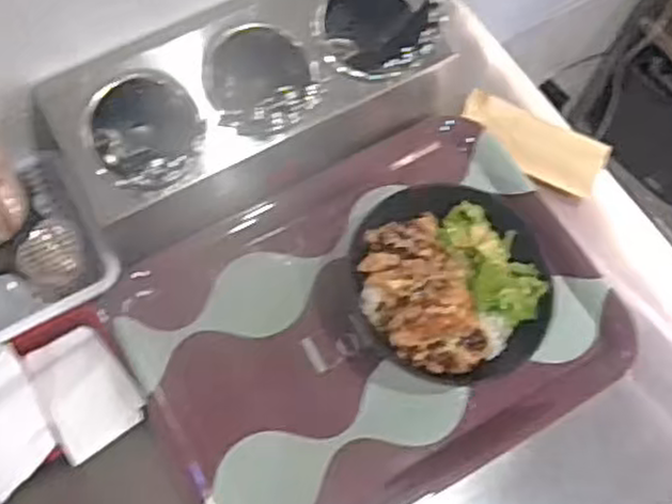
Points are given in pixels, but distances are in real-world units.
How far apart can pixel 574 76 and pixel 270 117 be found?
1.05 metres

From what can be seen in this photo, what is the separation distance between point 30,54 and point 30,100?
4.9cm

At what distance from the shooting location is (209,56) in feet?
2.26

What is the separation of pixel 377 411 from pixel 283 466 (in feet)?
0.32

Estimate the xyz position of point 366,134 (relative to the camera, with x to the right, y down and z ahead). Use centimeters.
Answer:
(3.0, -12.8, 81.7)

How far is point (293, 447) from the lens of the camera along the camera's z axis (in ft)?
2.26

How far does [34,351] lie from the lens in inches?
28.78

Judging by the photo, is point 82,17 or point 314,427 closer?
point 82,17

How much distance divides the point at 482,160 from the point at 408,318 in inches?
9.08

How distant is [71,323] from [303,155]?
0.963 ft

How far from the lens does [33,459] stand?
0.68 meters

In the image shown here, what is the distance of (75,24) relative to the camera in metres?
0.65

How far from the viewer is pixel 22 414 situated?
68.5 cm

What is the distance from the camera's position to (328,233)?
0.85 meters

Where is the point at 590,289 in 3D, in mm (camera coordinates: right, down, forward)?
(242, 34, 774)

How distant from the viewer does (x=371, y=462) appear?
0.71m

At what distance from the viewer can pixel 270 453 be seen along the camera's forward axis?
0.68 m

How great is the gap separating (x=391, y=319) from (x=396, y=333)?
17mm

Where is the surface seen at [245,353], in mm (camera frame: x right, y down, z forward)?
(-90, 95, 742)

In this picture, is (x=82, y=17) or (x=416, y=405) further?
(x=416, y=405)
